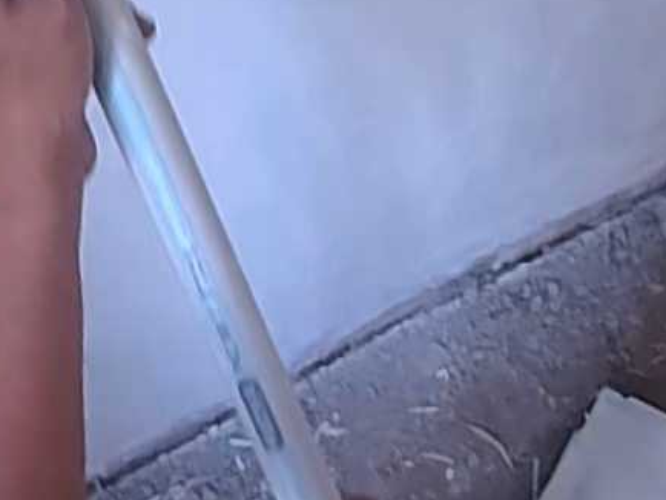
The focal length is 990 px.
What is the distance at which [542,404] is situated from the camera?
172.8 cm

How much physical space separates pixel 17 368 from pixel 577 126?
4.275 ft

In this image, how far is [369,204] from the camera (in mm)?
1433

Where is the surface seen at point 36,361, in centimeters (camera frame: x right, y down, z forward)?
(-12.9, 4.8, 42.3)

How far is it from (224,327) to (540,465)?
1.232m

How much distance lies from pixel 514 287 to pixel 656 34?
54.8cm

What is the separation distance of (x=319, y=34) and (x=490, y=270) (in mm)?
846

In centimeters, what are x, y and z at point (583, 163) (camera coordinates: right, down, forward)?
(41.9, -14.5, 169.0)

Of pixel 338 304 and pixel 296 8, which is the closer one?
pixel 296 8

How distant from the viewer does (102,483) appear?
5.116ft

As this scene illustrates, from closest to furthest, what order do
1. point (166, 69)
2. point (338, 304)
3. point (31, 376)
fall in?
1. point (31, 376)
2. point (166, 69)
3. point (338, 304)

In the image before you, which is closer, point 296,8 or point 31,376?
point 31,376

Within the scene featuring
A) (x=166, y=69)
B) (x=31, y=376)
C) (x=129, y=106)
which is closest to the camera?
(x=31, y=376)

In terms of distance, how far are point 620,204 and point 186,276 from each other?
156.9 cm

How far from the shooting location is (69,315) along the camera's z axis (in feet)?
1.446

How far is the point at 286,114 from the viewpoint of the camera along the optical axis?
119.6cm

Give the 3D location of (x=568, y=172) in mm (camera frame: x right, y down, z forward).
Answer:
(394, -130, 1692)

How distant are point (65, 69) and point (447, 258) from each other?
130.0 centimetres

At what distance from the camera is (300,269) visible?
57.28 inches

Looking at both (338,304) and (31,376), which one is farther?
(338,304)

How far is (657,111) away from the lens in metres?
1.677

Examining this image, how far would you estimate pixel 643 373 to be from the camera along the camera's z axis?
5.747 feet

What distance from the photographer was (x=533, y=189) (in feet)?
5.427
